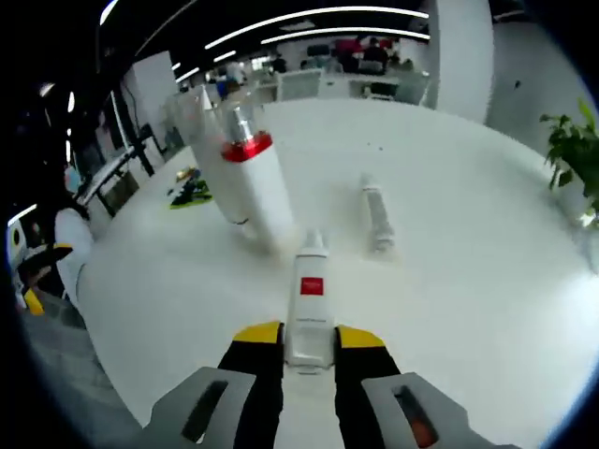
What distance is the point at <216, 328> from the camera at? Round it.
0.17 m.
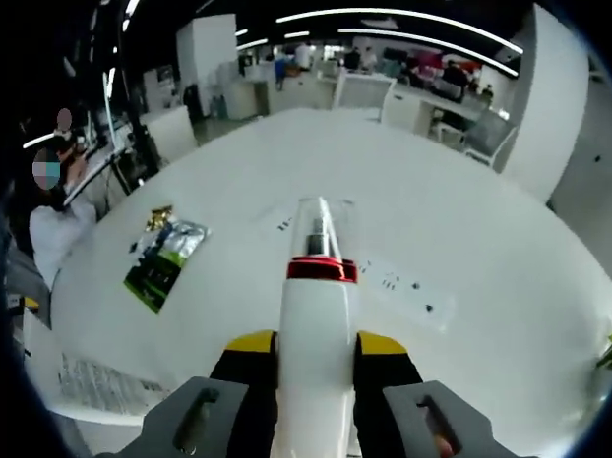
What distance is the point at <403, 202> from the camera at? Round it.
0.33 m.
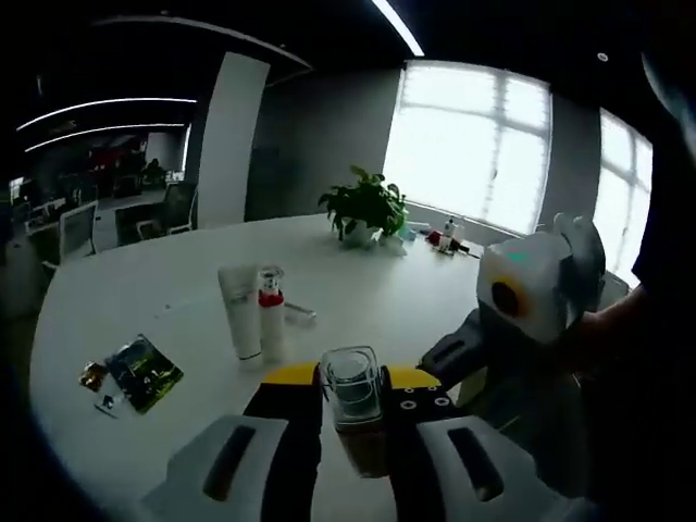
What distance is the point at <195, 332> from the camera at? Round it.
0.36 m.
